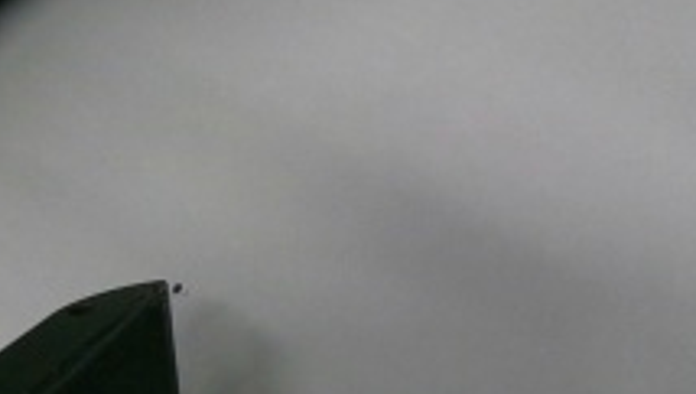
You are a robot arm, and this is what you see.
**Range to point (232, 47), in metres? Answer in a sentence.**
The depth of point (232, 47) is 0.152 m.

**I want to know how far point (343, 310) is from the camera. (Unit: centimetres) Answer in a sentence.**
The range from the camera to point (343, 310) is 12.0 cm.

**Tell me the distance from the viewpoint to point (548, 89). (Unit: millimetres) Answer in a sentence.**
The camera is separated from point (548, 89) by 135 mm.

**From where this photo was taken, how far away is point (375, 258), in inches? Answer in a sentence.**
The camera is separated from point (375, 258) by 4.9 in.

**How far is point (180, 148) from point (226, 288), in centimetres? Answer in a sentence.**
A straight line from point (180, 148) to point (226, 288) would be 3.2 cm long.

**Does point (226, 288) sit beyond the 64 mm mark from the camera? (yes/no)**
Yes

